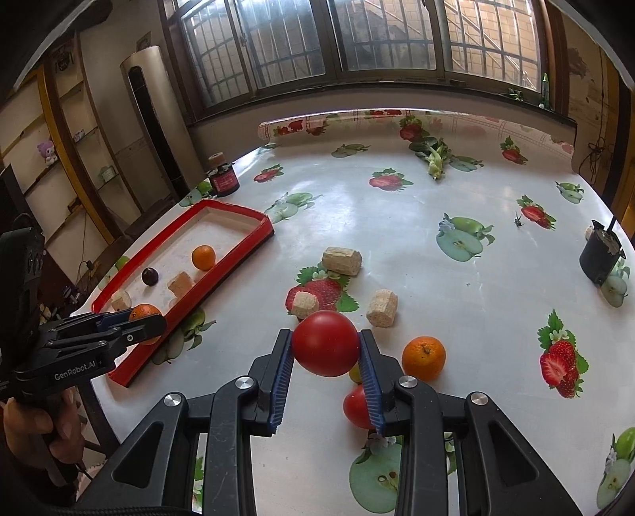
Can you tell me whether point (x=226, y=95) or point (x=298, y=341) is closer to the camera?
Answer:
point (x=298, y=341)
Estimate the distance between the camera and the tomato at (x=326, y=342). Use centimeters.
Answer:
10.0
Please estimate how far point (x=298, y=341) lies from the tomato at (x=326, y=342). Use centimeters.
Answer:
1.3
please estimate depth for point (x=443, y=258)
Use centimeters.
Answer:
25.2
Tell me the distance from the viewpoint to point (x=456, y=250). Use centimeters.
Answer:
25.6
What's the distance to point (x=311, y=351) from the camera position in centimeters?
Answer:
10.0
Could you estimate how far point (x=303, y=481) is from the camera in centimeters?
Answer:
13.1
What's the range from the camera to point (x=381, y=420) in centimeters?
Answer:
6.2
